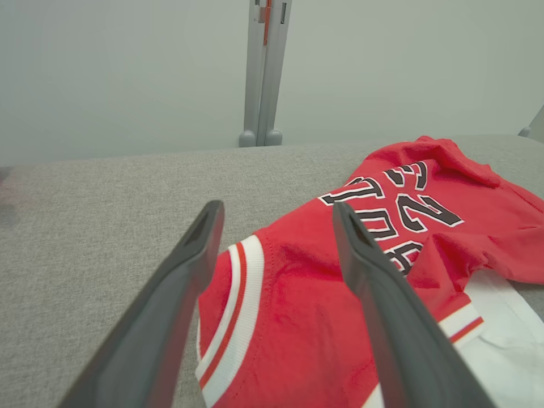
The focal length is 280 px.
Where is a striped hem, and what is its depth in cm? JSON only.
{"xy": [241, 317], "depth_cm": 13.5}
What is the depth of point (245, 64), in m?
0.557
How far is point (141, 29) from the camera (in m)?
0.470
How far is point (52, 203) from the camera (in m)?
0.238
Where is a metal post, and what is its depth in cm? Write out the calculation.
Location: (256, 68)
Endpoints: (246, 72), (281, 74)
Span in the image = √((281 - 246)² + (74 - 72)²) = 35 px
True span ≈ 7.5 cm
Depth = focal length · true span / span in the image = 280 · 7.5 / 35 = 60.0 cm
